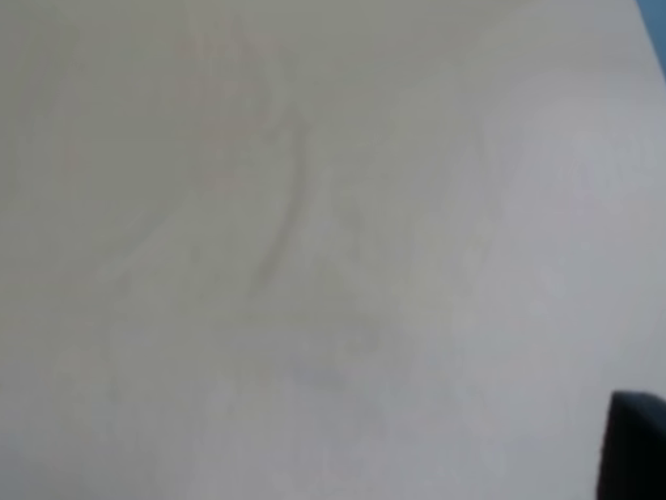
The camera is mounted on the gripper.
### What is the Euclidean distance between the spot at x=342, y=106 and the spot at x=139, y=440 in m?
About 0.245m.

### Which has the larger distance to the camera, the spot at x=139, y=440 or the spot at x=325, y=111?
The spot at x=325, y=111 is further away.

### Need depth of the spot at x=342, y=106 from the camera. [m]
Its depth is about 0.509m.

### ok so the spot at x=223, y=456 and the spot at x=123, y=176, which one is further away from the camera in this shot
The spot at x=123, y=176 is further away.

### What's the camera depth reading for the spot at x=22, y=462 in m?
Looks like 0.358m.

